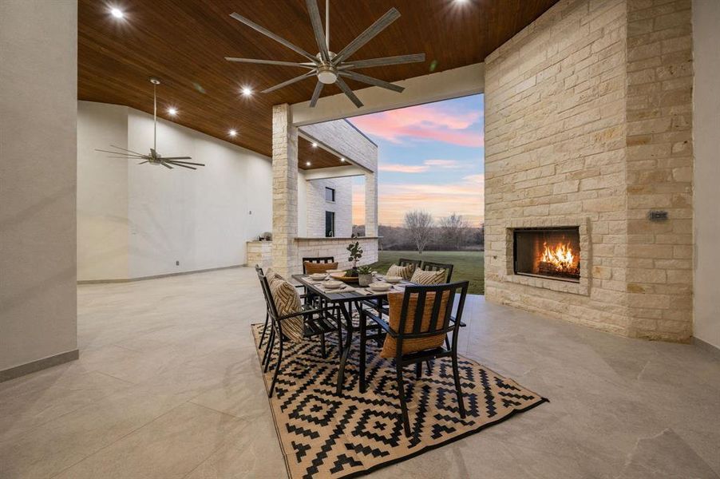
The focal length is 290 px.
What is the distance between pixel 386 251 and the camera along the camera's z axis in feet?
54.2

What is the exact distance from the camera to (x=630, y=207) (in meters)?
3.04

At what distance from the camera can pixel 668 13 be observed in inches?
114

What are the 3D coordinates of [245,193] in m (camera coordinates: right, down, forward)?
(-3.83, -1.54, 9.68)

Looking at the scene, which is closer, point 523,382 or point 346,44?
point 523,382

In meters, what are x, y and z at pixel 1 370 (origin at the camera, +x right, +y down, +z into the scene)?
(-2.69, 0.98, 2.17)

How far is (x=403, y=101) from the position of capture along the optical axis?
5191mm

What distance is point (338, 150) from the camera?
343 inches

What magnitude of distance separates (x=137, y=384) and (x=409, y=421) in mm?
2011

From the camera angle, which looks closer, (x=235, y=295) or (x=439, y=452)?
(x=439, y=452)

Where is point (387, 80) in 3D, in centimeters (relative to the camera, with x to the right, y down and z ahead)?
(50, -287, 521)

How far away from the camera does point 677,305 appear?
2.91 meters

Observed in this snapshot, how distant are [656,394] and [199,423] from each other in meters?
2.97

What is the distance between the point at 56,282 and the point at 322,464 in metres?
2.74

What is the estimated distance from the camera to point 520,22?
3830mm

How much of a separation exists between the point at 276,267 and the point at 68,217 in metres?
3.68

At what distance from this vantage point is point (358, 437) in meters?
1.57

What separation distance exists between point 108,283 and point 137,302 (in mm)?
2586

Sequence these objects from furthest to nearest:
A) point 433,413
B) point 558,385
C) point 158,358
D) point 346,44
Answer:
point 346,44
point 158,358
point 558,385
point 433,413

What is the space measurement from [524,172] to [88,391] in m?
5.09

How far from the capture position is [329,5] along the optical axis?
11.2 ft

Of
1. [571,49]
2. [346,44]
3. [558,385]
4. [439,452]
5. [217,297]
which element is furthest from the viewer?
[217,297]

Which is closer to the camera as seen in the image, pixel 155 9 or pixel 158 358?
pixel 158 358
